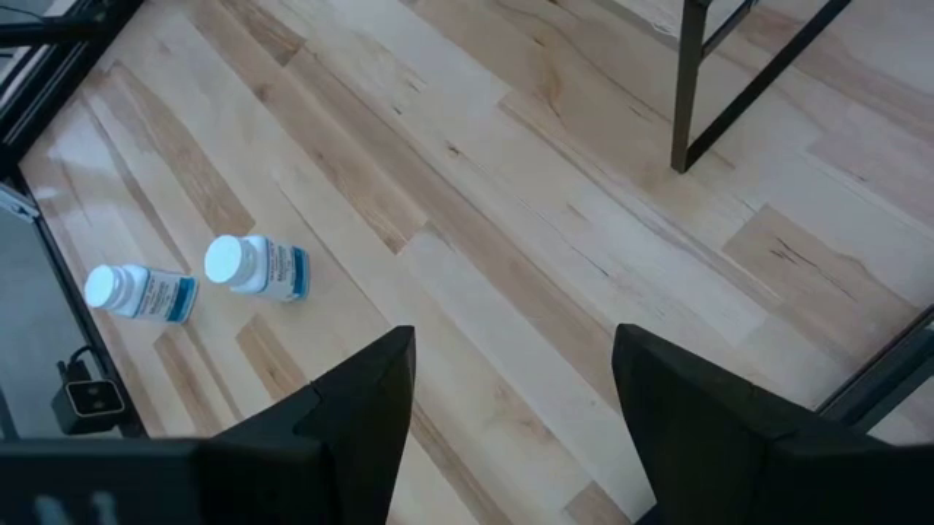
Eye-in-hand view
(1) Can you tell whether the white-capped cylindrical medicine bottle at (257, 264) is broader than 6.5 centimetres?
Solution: nope
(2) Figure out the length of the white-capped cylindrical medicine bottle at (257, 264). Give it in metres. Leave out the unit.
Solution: 0.088
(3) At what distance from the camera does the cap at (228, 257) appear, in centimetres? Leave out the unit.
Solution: 37.4
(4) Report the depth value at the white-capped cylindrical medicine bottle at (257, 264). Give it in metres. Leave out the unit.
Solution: 0.386
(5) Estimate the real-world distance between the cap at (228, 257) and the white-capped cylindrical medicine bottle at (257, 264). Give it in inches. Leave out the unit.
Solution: 0.9
